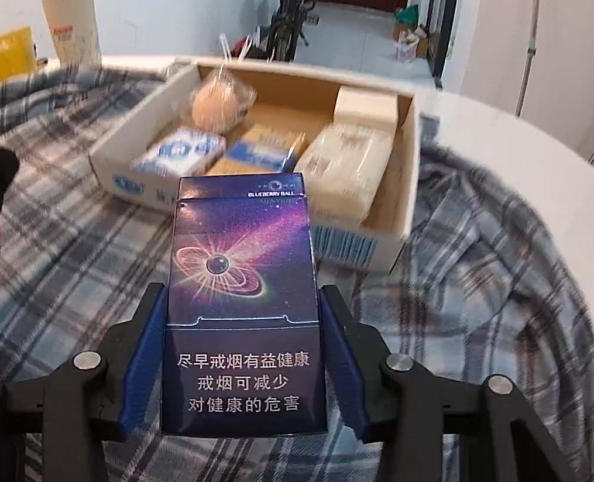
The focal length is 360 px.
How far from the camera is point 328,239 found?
0.722 ft

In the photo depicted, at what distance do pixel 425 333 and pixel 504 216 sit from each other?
11.8cm

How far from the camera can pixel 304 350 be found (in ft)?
0.343

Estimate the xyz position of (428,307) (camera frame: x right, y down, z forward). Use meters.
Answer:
(0.079, 0.040, 0.203)

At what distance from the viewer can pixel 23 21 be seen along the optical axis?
57.4 cm

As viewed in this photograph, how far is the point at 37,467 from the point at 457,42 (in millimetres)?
1840

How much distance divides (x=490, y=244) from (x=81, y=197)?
32.3 centimetres

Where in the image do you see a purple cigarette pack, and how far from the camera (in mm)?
(243, 307), 110 mm

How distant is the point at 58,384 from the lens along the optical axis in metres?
0.061

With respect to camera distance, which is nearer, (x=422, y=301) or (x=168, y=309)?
(x=168, y=309)

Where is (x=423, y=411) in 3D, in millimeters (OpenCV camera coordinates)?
(27, 36, 66)

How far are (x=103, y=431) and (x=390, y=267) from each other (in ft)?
0.625

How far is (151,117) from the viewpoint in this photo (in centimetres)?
30.2

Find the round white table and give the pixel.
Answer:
(591, 219)

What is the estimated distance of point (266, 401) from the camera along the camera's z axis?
9.6 centimetres

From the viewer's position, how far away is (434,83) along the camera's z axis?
2.181 meters

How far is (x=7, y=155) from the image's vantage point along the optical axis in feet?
0.403

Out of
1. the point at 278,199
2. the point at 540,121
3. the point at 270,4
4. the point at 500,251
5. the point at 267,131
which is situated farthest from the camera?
the point at 270,4

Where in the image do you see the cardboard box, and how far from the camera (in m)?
[407, 184], 0.241 m

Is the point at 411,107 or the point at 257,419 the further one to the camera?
the point at 411,107
